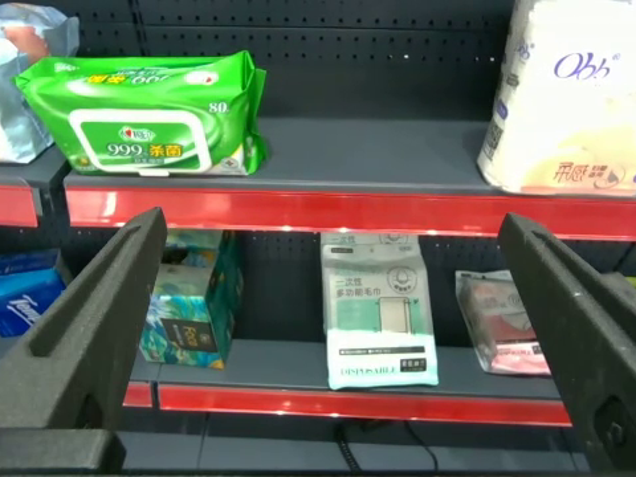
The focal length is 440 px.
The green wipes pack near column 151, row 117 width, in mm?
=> 103 millimetres
